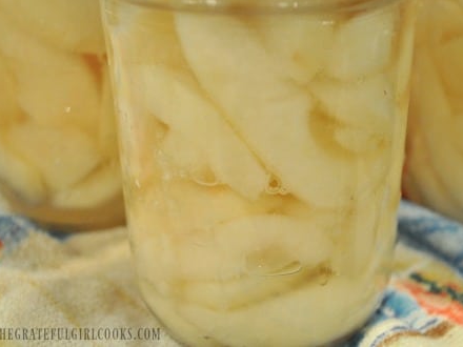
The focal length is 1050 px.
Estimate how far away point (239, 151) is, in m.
0.270
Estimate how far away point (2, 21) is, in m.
0.329
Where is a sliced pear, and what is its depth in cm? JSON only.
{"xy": [264, 108], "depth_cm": 26.5}
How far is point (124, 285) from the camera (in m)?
0.332
